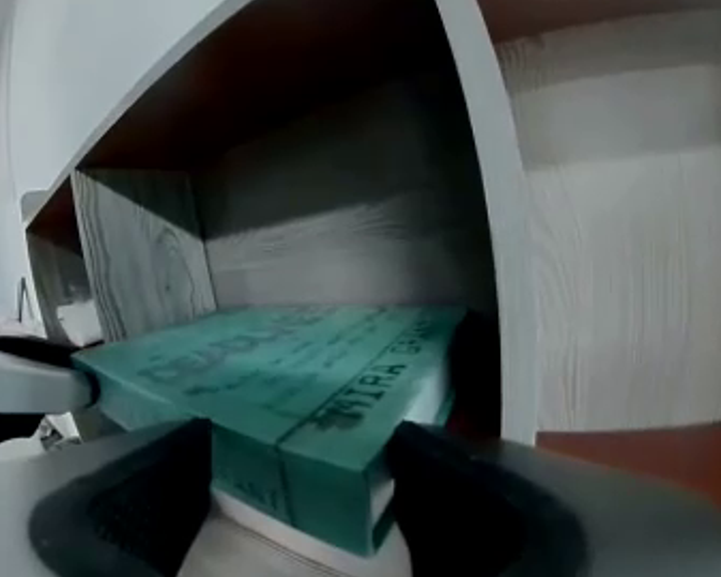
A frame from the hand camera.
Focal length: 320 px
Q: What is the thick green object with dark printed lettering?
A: A book
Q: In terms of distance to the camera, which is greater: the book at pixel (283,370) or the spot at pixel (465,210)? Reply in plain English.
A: The spot at pixel (465,210), it's more distant.
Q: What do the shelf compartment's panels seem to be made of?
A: They seem to be made of wood or a wood-grain board.
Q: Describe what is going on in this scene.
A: A gripper with dark-padded fingers is at a shelving unit with pale wood-grain panels. A thick green item with dark lettering lies flat between the fingers, partly inside a shadowy compartment. A pale wall is visible at the upper left.
